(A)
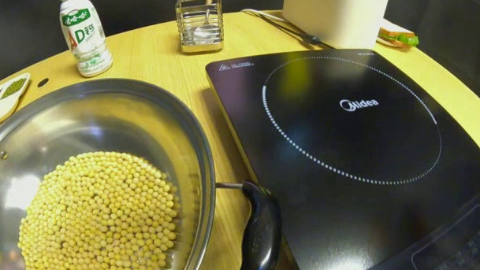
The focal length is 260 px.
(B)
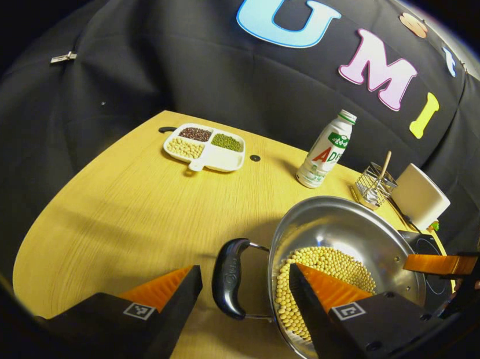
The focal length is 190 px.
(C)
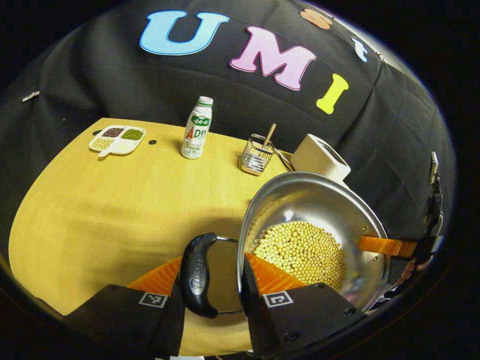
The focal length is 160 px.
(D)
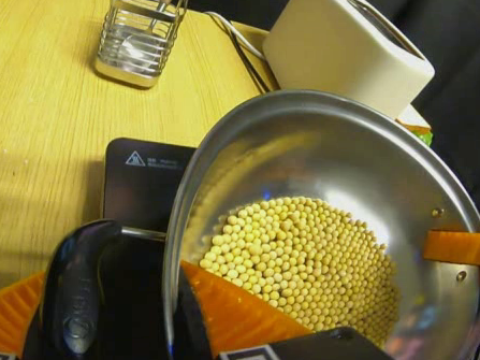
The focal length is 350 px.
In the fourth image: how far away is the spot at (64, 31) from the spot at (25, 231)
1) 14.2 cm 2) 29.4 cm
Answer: 2
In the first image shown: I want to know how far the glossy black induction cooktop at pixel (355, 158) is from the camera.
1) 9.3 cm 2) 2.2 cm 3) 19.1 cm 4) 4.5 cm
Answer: 3
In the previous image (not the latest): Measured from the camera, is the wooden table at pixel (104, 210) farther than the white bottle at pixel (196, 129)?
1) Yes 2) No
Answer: 2
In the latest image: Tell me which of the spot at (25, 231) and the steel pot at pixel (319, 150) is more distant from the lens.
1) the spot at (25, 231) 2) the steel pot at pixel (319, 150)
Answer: 2
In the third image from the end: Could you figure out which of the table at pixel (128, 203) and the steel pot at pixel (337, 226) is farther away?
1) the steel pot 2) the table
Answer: 1
